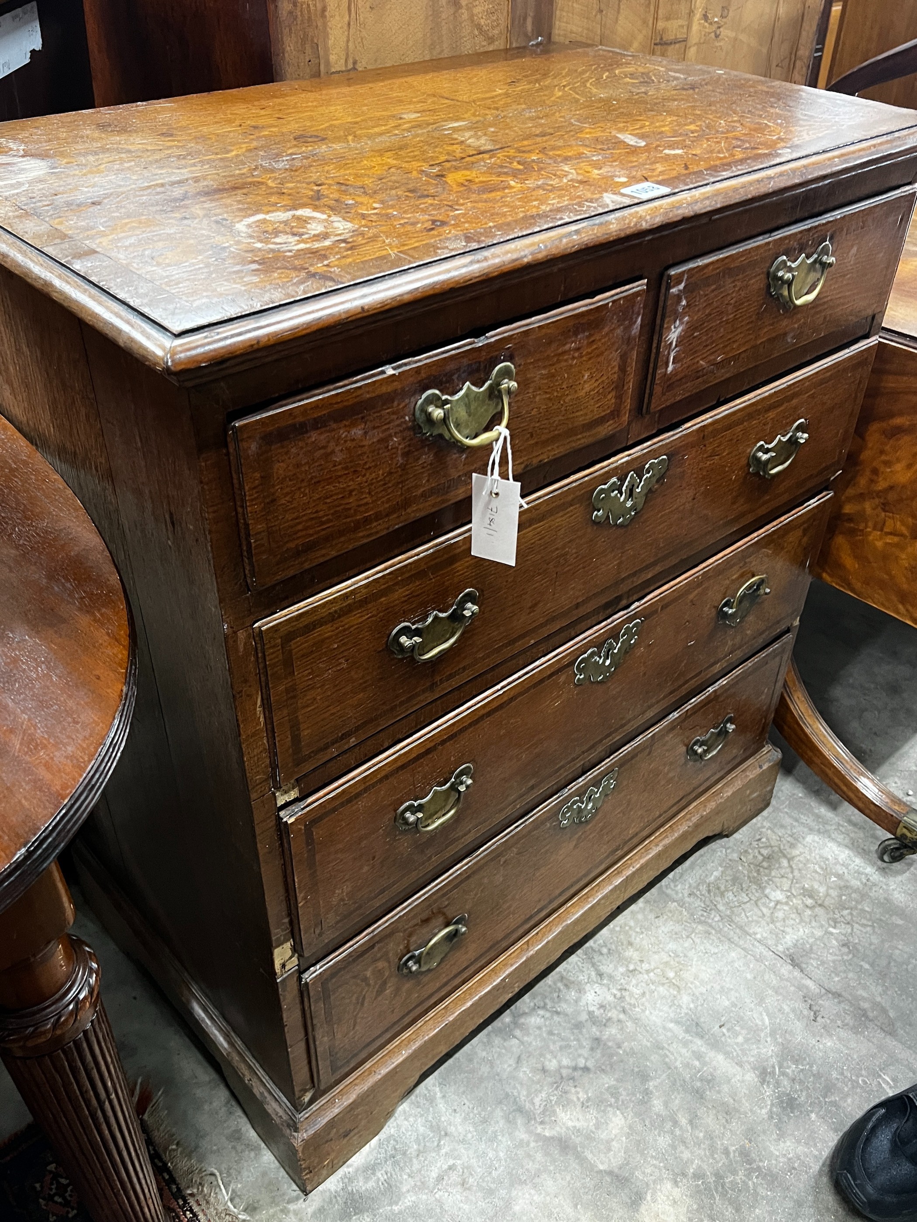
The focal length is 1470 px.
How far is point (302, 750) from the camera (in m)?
0.991
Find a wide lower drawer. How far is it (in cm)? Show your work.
Location: (554, 566)
Endpoints: (270, 712), (867, 375)
Size in the image = √((867 - 270)² + (712 - 375)²) = 686 px
Real size ≈ 50.6 cm
Distance from the camera = focal length × real size / size in the image = 1470 × 50.6 / 686 = 108.4 cm
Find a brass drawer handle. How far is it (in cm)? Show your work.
Location: (468, 410)
Endpoints: (422, 429), (517, 387)
Size in the image = √((517 - 422)² + (429 - 387)²) = 104 px
Real size ≈ 6.6 cm
Distance from the camera = focal length × real size / size in the image = 1470 × 6.6 / 104 = 93.3 cm
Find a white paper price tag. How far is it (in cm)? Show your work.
Location: (494, 518)
Endpoints: (491, 475), (499, 564)
Size in the image = √((499 - 491)² + (564 - 475)²) = 89 px
Real size ≈ 5.9 cm
Distance from the camera = focal length × real size / size in the image = 1470 × 5.9 / 89 = 97.4 cm
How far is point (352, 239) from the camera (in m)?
0.904
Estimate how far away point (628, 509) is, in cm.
111.9
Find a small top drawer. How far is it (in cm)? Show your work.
Location: (387, 452)
Endpoints: (241, 518), (637, 331)
Size in the image = √((637 - 241)² + (518 - 331)²) = 438 px
Real size ≈ 27.4 cm
Distance from the camera = focal length × real size / size in the image = 1470 × 27.4 / 438 = 92.0 cm
